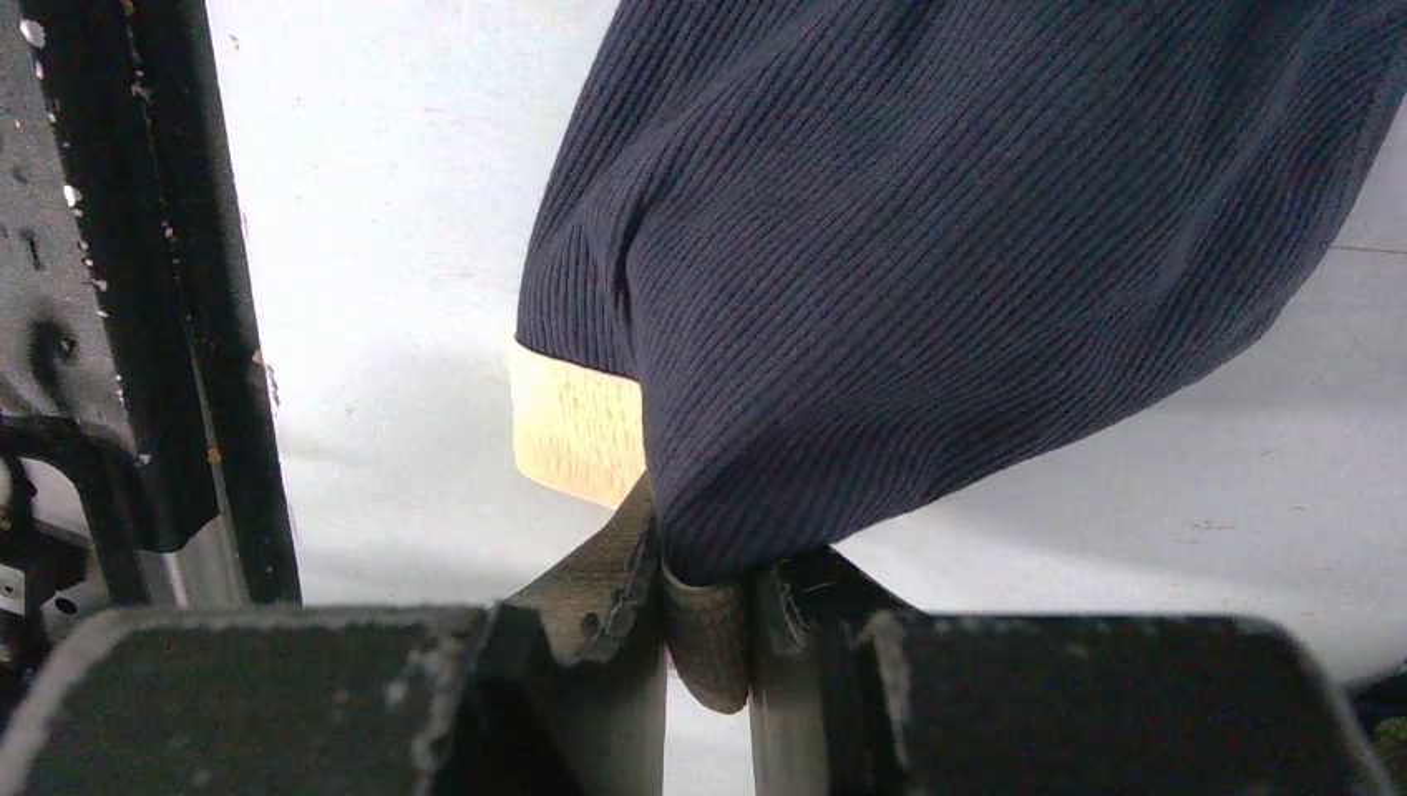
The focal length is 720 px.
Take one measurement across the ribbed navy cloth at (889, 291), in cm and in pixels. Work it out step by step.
True span: about 14.1 cm
Opposite edges: (521, 291), (1293, 291)
Apparent span = 1293 - 521 = 772 px
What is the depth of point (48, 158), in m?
0.154
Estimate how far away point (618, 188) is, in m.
0.124
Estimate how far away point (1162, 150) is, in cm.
10.1
